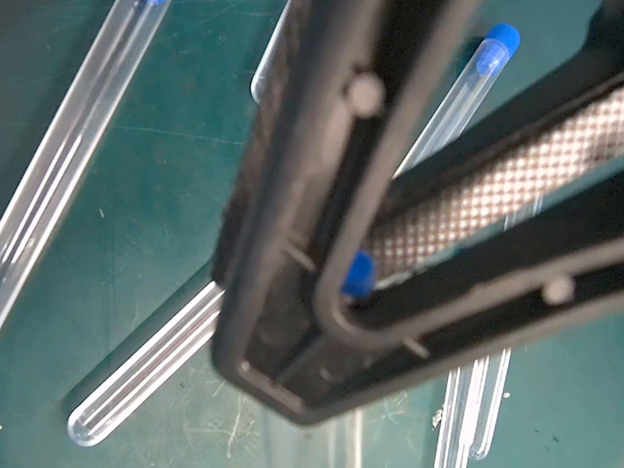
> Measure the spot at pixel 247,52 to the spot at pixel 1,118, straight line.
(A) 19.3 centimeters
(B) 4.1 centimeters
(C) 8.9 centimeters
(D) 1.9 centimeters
(C) 8.9 centimeters
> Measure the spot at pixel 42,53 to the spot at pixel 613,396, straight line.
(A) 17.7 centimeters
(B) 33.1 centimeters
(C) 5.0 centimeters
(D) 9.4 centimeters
(B) 33.1 centimeters
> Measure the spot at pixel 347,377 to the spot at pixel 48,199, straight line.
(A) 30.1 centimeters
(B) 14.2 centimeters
(B) 14.2 centimeters
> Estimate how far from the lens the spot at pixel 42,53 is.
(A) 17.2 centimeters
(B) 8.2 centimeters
(A) 17.2 centimeters
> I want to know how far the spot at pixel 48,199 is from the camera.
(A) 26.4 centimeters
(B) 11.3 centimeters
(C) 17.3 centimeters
(C) 17.3 centimeters
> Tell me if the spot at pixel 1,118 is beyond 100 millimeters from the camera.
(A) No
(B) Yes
(B) Yes
